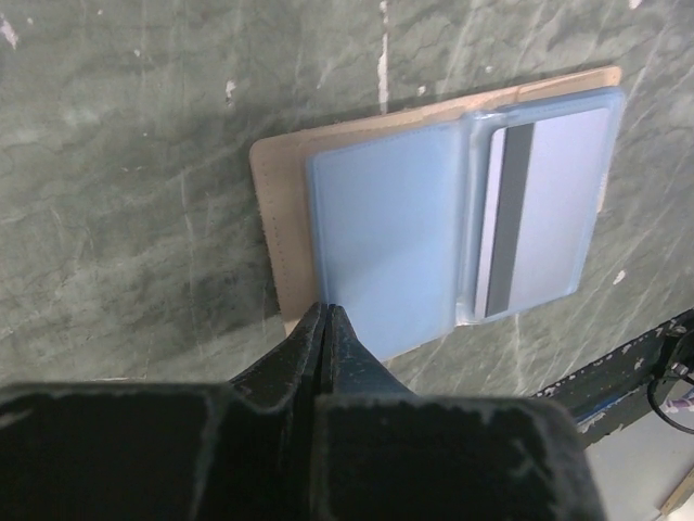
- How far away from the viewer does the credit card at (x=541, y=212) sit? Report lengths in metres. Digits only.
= 0.175
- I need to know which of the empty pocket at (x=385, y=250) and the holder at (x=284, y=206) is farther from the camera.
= empty pocket
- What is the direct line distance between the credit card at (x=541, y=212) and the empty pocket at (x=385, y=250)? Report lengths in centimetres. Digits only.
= 7.1
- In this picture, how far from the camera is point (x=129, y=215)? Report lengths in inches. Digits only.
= 4.6
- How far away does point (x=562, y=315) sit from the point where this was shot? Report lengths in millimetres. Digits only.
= 252
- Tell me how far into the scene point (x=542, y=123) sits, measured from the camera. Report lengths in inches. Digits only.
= 6.0
